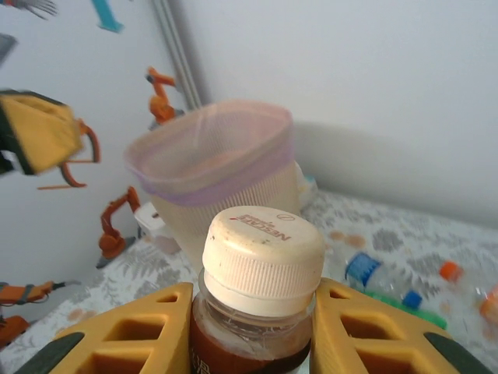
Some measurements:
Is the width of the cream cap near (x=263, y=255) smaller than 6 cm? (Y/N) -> Y.
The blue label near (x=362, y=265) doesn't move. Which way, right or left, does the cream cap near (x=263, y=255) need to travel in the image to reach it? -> Right.
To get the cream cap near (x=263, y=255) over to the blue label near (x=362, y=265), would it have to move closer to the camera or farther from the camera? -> Farther.
